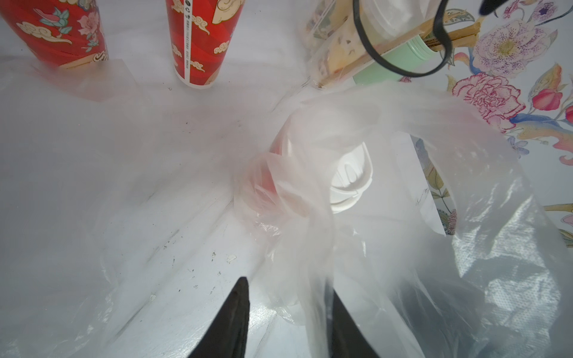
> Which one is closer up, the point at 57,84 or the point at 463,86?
The point at 57,84
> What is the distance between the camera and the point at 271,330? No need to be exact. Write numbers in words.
Eleven inches
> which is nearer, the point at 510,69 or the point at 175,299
The point at 175,299
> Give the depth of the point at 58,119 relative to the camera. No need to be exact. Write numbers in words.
Nine inches
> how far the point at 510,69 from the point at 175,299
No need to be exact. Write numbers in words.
Thirty-one inches
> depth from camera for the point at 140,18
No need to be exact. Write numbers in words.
Eleven inches
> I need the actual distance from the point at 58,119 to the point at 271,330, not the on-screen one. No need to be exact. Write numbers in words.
Fourteen inches
